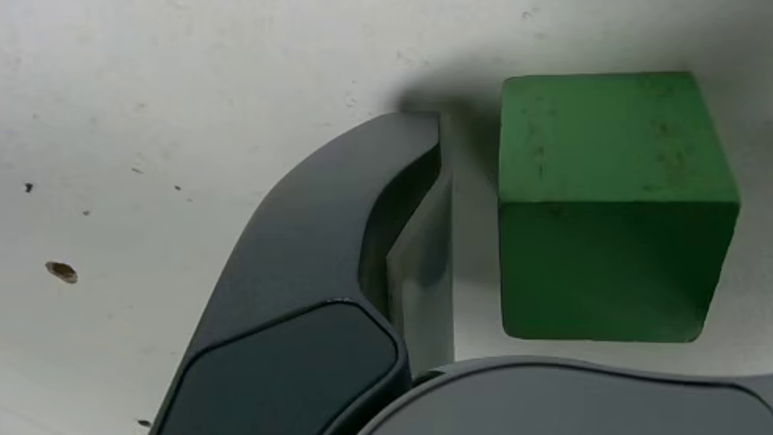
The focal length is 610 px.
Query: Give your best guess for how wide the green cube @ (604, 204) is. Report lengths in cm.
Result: About 3.7 centimetres.
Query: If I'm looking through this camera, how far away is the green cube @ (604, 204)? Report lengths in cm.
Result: Depth: 9.7 centimetres.
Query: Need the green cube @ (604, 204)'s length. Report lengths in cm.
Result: Roughly 5.3 centimetres at its longest.
